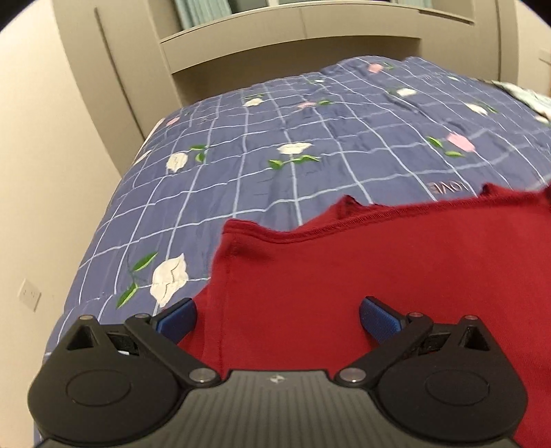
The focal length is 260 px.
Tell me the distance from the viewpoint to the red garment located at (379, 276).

16.1 cm

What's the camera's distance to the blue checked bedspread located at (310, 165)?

29.7 cm

